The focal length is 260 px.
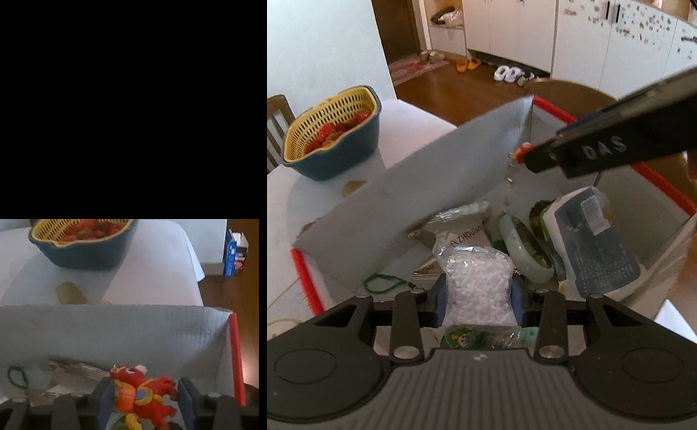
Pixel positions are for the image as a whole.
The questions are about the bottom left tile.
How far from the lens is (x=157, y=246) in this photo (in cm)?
43.9

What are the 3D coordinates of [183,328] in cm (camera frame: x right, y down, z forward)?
(4.5, 0.4, 22.0)

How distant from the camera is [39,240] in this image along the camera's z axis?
0.357 m

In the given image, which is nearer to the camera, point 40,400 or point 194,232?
point 40,400

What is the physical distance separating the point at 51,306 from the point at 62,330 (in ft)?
0.098

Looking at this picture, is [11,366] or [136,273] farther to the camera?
[136,273]

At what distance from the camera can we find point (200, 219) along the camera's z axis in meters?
1.169

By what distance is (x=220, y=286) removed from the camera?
134.6cm

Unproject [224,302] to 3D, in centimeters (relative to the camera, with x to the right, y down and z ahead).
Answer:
(47.6, -10.9, 127.7)

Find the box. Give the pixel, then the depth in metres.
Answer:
[106,333], 0.237 metres

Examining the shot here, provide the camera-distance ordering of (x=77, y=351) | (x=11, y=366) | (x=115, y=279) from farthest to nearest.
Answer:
(x=115, y=279) → (x=11, y=366) → (x=77, y=351)

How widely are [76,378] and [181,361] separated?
0.338 ft

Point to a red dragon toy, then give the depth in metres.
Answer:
(144, 397), 0.125 metres

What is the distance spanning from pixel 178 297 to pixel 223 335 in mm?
149

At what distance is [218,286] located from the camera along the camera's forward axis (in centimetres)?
134.8

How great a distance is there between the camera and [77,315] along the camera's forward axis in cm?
22.5

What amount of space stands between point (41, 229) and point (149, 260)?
185 millimetres

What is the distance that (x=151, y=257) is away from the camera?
1.385 ft

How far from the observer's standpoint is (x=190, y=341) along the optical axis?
231 millimetres
